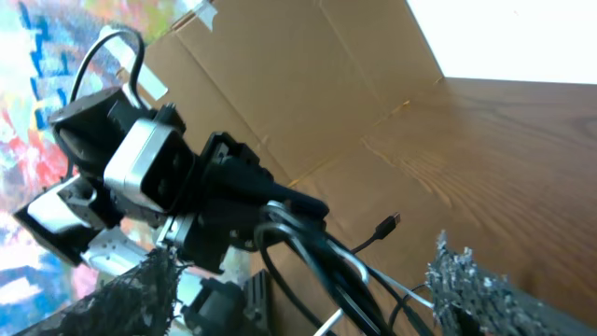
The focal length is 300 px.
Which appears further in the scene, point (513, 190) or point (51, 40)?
point (51, 40)

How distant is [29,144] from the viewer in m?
0.904

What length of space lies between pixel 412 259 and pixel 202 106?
2.385ft

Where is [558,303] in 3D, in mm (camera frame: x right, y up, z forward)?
(285, -149, 326)

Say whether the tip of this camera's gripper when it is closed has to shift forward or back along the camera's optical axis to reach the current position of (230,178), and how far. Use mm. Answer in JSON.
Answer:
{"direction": "forward", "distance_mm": 116}

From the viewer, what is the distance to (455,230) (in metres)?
0.484

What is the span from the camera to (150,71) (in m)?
0.881

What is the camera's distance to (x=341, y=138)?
3.309 ft

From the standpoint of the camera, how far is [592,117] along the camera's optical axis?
0.495 m

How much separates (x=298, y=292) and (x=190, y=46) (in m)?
0.937

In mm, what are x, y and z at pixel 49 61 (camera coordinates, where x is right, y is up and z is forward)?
(-692, 296, 844)

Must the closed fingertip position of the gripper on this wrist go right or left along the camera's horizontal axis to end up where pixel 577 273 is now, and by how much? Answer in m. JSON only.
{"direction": "right", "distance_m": 0.317}

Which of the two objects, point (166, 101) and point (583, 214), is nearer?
point (583, 214)

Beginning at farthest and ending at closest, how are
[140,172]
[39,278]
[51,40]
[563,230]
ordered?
[39,278], [51,40], [563,230], [140,172]

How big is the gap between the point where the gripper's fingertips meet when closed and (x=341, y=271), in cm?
4.7

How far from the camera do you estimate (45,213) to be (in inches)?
16.06

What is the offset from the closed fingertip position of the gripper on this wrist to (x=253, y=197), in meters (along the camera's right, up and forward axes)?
(-0.029, 0.014, 0.113)

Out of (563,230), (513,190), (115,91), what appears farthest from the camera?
(513,190)

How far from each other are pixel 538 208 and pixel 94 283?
1.302 meters

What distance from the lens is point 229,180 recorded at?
21.1cm

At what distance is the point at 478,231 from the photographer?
456 mm

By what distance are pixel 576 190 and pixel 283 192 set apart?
0.449 metres

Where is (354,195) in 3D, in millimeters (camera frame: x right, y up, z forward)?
(145, -73, 755)

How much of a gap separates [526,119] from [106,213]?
2.354 ft

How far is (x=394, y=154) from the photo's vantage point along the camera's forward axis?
0.791m

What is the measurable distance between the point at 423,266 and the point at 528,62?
52.5 cm

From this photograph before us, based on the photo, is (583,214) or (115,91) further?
(583,214)
